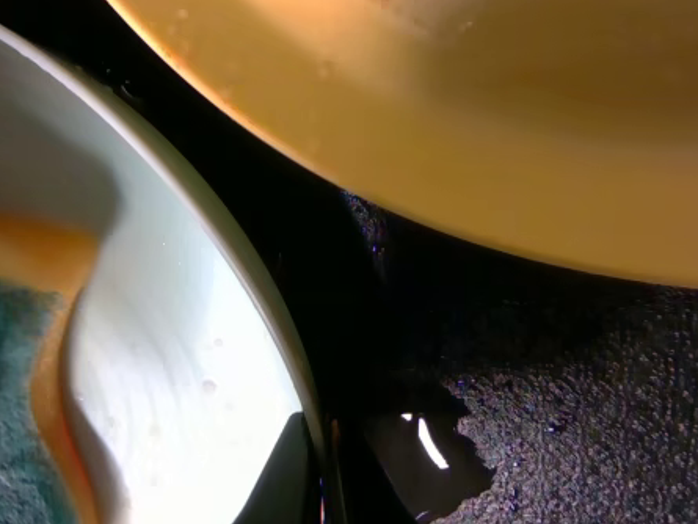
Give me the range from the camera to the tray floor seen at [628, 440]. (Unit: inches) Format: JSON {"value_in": 4}
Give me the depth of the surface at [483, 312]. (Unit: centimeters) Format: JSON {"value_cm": 9}
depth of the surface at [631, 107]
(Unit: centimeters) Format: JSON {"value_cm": 8}
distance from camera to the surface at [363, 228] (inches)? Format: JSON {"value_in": 4}
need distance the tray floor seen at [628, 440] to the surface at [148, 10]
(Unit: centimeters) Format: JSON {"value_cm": 11}
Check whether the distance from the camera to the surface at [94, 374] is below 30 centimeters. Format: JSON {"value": true}
